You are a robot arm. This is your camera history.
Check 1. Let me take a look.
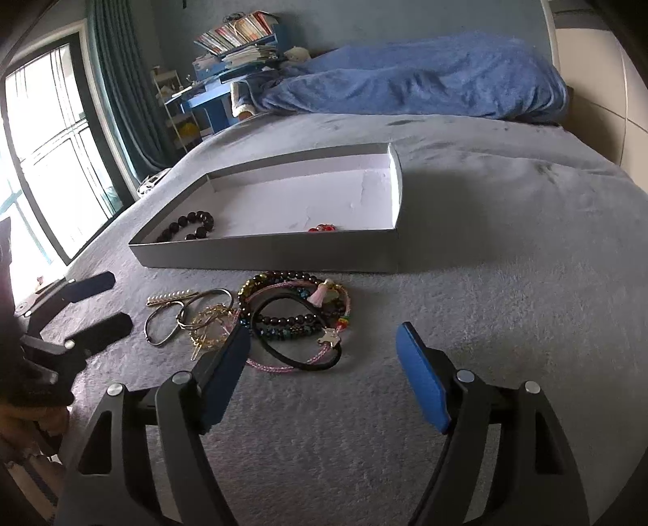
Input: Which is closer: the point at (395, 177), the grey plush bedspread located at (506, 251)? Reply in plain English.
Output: When the point at (395, 177) and the grey plush bedspread located at (506, 251) are compared by distance to the camera, the closer is the grey plush bedspread located at (506, 251).
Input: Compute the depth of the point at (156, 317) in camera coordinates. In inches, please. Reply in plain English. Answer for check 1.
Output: In camera coordinates, the point at (156, 317) has a depth of 7.2 inches.
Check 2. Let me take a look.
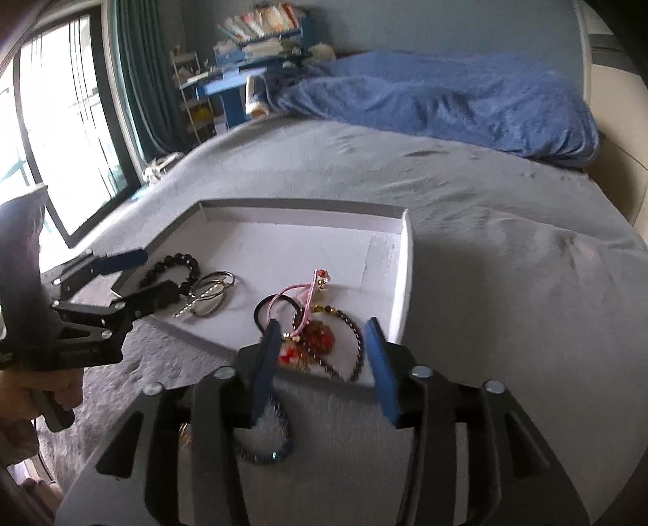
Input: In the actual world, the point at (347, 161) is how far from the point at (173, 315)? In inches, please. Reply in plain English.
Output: The Euclidean distance from the point at (347, 161) to the point at (173, 315) measures 16.2 inches.
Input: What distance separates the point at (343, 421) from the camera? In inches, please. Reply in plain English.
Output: In this image, the depth of the point at (343, 421) is roughly 5.5 inches.
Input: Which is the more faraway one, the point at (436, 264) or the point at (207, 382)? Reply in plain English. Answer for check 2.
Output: From the camera's viewpoint, the farther of the point at (436, 264) and the point at (207, 382) is the point at (436, 264).
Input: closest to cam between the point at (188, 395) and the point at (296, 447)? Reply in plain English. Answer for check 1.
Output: Of the point at (296, 447) and the point at (188, 395), the one nearer the lens is the point at (188, 395).
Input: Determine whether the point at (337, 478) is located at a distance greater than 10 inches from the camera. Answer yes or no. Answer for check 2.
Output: no
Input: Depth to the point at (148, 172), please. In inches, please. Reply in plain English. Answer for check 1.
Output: The camera's distance to the point at (148, 172) comes out to 61.6 inches.
